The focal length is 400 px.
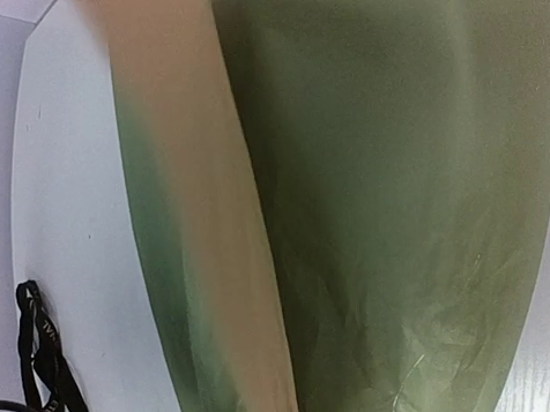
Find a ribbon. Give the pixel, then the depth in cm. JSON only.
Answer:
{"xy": [51, 375], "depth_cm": 43.3}

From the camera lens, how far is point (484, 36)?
0.465 ft

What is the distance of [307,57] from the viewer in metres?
0.19

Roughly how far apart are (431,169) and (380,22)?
7.4 centimetres

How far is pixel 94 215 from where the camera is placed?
1.192 ft

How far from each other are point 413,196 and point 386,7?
0.09m

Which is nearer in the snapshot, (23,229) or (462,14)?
(462,14)

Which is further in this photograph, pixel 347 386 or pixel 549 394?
pixel 347 386

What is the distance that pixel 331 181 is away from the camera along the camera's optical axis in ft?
0.61

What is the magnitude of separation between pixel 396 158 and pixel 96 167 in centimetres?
30.0

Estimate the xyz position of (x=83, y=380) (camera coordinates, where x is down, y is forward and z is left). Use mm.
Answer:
(196, 391, 222)

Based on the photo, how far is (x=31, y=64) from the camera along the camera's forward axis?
565mm

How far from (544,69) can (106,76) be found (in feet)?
1.21

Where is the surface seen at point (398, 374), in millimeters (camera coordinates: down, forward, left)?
(76, 163, -56)

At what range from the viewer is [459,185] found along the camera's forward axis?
14.8 cm

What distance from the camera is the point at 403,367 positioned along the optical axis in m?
0.16

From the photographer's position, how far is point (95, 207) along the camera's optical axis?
361mm

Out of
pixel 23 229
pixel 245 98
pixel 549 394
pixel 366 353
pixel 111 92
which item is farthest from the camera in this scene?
pixel 23 229
